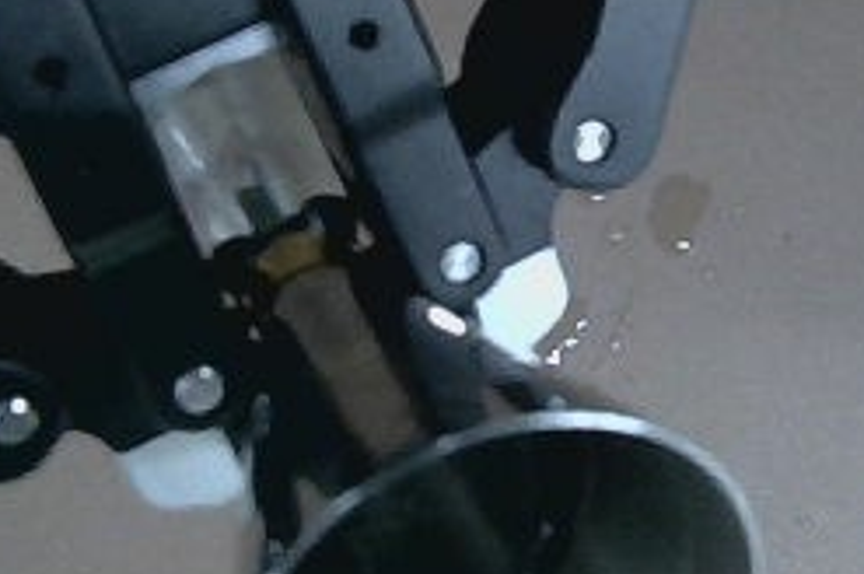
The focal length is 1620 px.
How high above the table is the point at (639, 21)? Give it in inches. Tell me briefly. Measured up from the table, the point at (639, 21) is at 6.0 inches.
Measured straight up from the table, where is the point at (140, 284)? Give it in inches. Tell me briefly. The point at (140, 284) is 6.0 inches above the table.
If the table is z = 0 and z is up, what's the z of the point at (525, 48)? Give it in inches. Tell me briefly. Measured up from the table, the point at (525, 48) is at 5.6 inches.
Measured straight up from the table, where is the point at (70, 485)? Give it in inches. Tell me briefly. Relative to the table, the height of the point at (70, 485) is 0.0 inches.
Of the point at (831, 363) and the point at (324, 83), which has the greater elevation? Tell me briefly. The one that's higher is the point at (324, 83).
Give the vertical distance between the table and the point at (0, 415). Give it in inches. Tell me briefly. Relative to the table, the height of the point at (0, 415) is 5.9 inches.
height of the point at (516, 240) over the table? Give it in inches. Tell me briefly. Measured up from the table, the point at (516, 240) is at 5.8 inches.
